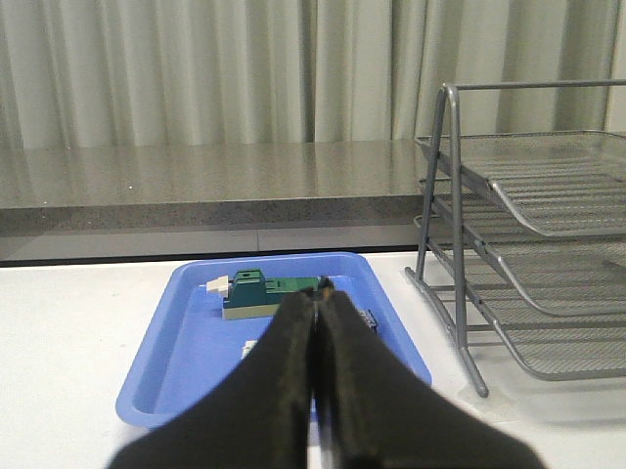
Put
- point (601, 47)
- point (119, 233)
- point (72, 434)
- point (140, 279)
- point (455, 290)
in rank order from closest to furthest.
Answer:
1. point (72, 434)
2. point (455, 290)
3. point (140, 279)
4. point (119, 233)
5. point (601, 47)

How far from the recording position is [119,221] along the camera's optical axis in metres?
0.738

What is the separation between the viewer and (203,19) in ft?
3.925

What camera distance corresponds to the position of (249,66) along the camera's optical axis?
121.8 centimetres

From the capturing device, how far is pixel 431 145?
1.815 ft

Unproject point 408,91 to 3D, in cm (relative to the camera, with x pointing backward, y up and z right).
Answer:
(-125.8, 31.8, 24.7)

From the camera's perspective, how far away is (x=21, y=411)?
16.87 inches

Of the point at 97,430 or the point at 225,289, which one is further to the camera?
the point at 225,289

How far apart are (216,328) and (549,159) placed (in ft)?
1.523

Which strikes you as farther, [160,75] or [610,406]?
[160,75]

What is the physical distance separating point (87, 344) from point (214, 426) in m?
0.536

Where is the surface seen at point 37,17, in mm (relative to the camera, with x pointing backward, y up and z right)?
(-1184, 480, -677)

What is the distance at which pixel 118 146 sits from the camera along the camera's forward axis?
1.298 meters

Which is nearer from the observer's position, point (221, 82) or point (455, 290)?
point (455, 290)

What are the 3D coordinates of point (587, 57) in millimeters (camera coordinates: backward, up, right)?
(-1253, 404, 708)

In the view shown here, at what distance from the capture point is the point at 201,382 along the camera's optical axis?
45.5cm

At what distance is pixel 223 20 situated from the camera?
1.216 meters

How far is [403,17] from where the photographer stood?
3.976 feet

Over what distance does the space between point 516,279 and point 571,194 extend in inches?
5.97

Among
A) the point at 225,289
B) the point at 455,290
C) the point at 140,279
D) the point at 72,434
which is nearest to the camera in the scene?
the point at 72,434

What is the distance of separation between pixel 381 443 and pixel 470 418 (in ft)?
0.047

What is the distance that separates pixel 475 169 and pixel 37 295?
0.582 meters

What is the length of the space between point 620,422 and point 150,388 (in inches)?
15.59
